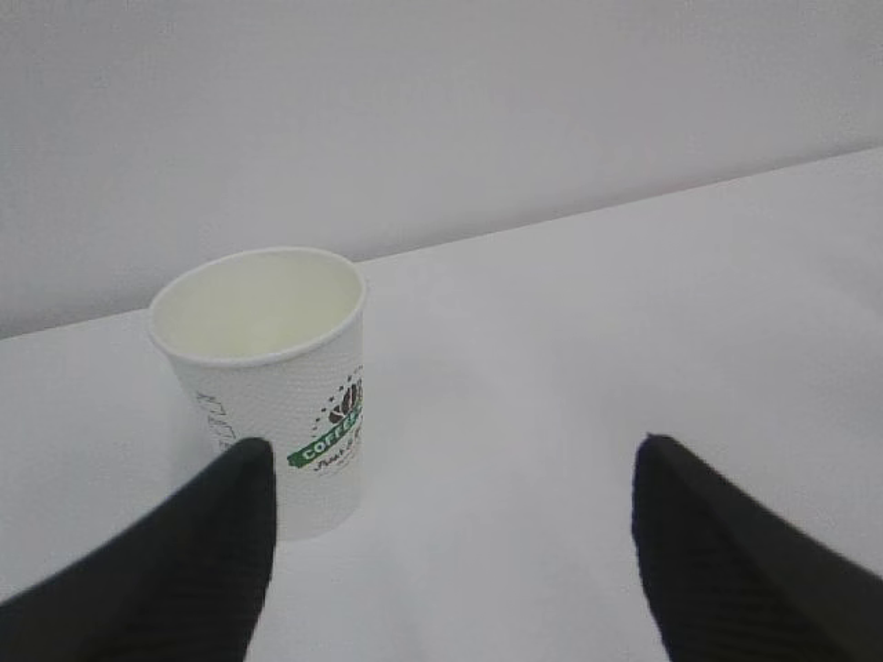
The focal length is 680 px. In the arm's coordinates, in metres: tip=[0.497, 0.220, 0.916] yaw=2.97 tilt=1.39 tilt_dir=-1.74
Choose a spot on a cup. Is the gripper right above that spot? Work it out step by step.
Cup: at (269, 388)
Going straight down, the gripper lands: below the image
Error right in the image: about -0.070 m
Error up in the image: about 0.118 m
Image right, in the arm's axes = (cos(yaw), sin(yaw)) = (cos(2.97), sin(2.97)) = (-0.985, 0.171)
Image up, in the arm's axes = (-sin(yaw), cos(yaw)) = (-0.171, -0.985)
Move = error right * image right + error up * image up = -0.070 * (-0.985, 0.171) + 0.118 * (-0.171, -0.985) = (0.049, -0.128) m
Target = tip + move = (0.497, 0.220) + (0.049, -0.128) = (0.546, 0.092) m
Distance to move = sqrt(0.049^2 + (-0.128)^2) = 0.137 m
Lined up (within 0.02 m)? 0.137 >= 0.02, so no
